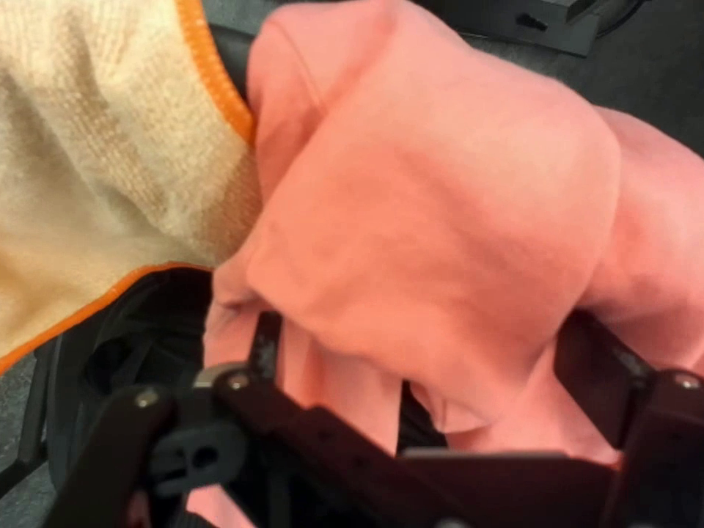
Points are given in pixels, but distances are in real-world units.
1. How far is it from the spot at (517, 45) over to the spot at (654, 102)?
About 27.4 centimeters
2. Give a pixel on the towel, and its distance along the optical axis in centimeters.
(61, 183), 16.5 centimeters
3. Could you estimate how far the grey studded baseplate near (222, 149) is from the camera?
I can't tell, because I don't see any grey studded baseplate.
